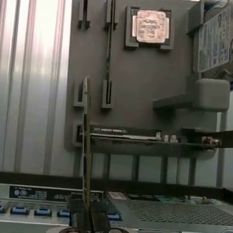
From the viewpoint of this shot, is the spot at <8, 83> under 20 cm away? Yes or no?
no
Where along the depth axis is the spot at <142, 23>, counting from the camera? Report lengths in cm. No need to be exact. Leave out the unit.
42
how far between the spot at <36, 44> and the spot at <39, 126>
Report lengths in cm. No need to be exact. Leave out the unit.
11
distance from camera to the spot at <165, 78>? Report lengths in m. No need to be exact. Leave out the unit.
0.43
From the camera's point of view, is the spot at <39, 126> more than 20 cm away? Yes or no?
yes
